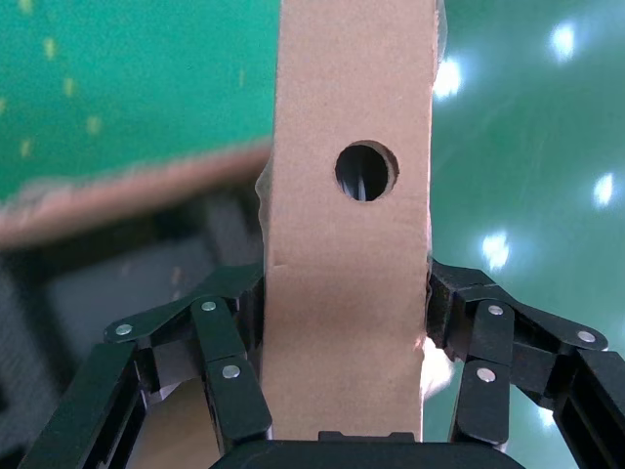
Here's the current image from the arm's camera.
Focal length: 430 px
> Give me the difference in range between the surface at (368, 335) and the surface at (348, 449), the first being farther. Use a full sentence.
Measured from the camera, the surface at (368, 335) sits behind the surface at (348, 449) by 6.3 centimetres.
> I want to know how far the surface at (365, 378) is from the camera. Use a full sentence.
Measured from the camera, the surface at (365, 378) is 13.1 centimetres away.
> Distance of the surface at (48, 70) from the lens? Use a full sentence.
In this image, the depth of the surface at (48, 70) is roughly 53.2 centimetres.
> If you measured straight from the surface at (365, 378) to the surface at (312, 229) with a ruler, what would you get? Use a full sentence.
distance from the surface at (365, 378) to the surface at (312, 229) is roughly 4.9 centimetres
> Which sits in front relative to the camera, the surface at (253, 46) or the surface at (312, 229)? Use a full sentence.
Between the surface at (253, 46) and the surface at (312, 229), the one that comes first in depth is the surface at (312, 229).
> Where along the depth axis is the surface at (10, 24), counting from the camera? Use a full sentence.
From the look of it, the surface at (10, 24) is 52.0 centimetres from the camera.
